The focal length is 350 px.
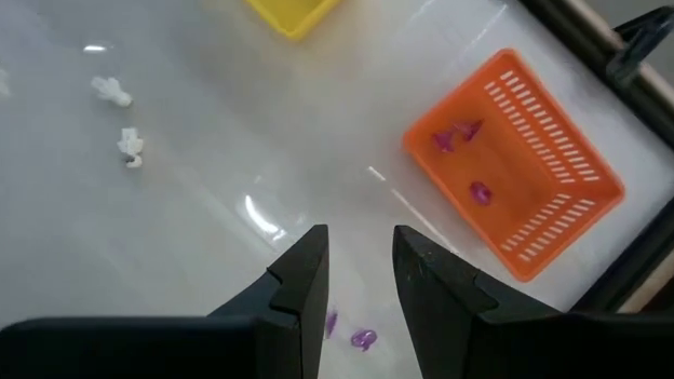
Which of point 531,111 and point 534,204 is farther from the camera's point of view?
point 534,204

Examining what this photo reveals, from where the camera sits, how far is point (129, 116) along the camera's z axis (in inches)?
12.31

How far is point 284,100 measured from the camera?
1.045ft

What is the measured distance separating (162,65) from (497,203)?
0.332m

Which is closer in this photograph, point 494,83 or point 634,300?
point 494,83

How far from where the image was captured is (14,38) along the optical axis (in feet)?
1.004

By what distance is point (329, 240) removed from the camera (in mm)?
326

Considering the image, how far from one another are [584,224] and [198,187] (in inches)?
12.84

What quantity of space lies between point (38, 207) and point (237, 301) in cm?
35.5

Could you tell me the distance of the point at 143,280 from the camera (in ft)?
1.046

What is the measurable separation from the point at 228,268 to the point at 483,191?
24.6cm

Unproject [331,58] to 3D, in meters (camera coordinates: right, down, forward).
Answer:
(-0.006, -0.119, 0.319)

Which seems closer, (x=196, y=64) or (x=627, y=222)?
(x=196, y=64)

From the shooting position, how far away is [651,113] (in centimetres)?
32.3

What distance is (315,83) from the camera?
0.319 m

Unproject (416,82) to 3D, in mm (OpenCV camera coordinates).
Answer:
(73, -99, 324)

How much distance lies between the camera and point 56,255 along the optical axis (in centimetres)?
31.5

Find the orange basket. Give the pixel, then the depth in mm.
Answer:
(576, 214), 291 mm
